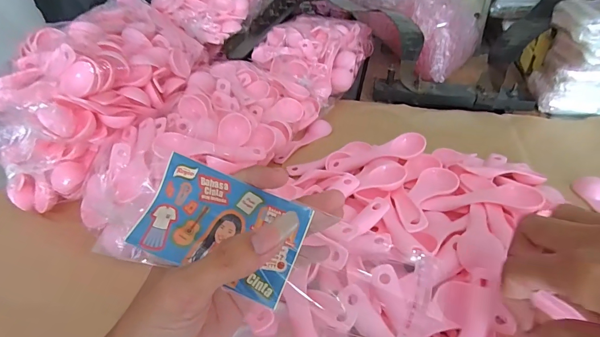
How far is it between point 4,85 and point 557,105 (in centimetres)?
69.6

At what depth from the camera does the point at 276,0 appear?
0.724 metres

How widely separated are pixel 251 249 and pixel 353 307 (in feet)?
0.418

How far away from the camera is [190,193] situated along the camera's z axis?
8.03 inches

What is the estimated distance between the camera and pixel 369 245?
0.958 feet

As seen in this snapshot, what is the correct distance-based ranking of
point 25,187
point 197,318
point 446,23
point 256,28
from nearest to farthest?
1. point 197,318
2. point 25,187
3. point 446,23
4. point 256,28

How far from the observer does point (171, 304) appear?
0.160 metres

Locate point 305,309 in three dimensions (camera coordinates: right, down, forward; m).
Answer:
(0.004, 0.103, 0.251)

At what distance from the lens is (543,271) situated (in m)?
0.183

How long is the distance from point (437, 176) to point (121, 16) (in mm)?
490

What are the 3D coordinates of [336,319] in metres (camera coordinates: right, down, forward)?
(0.026, 0.109, 0.247)

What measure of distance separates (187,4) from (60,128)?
0.342m

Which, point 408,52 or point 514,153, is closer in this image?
point 514,153

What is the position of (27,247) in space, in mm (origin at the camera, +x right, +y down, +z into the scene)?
(-279, 81, 351)

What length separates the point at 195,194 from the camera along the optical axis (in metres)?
0.204

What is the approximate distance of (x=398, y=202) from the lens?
31.2 centimetres

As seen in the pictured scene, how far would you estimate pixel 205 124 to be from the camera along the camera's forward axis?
1.224 ft

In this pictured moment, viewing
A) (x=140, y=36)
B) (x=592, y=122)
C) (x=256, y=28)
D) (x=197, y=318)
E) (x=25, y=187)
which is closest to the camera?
(x=197, y=318)

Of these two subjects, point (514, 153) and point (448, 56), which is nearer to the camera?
point (514, 153)

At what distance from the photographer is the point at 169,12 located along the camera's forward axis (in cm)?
55.2

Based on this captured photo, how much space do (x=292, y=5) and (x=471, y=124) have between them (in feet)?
1.667

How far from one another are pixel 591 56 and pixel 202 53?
0.541m

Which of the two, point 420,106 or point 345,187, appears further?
point 420,106
